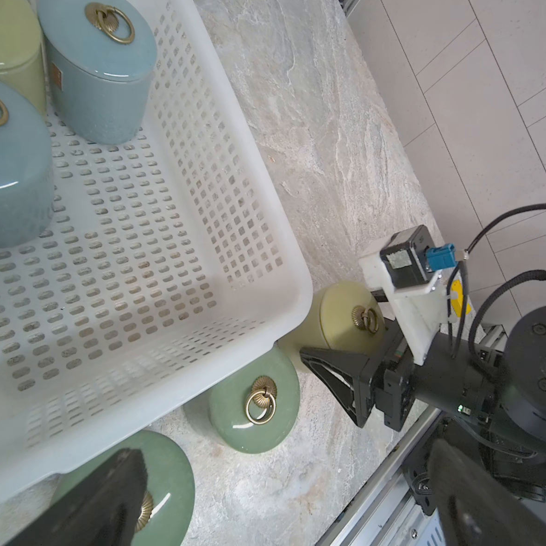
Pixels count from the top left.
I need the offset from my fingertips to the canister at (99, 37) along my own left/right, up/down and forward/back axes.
Approximately 14.1 cm left, 13.4 cm up and 21.8 cm forward.

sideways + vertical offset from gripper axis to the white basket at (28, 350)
The in-plane displacement from the gripper axis to the white basket at (28, 350) amounts to 20.0 cm left and 6.4 cm down.

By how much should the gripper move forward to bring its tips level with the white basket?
The white basket: 12.7 cm.

